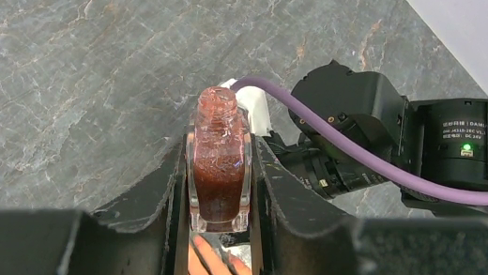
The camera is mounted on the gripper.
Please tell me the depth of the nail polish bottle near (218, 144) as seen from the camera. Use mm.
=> 111 mm
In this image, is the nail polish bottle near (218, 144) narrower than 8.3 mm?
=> Nope
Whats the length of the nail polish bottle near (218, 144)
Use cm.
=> 4.7 cm
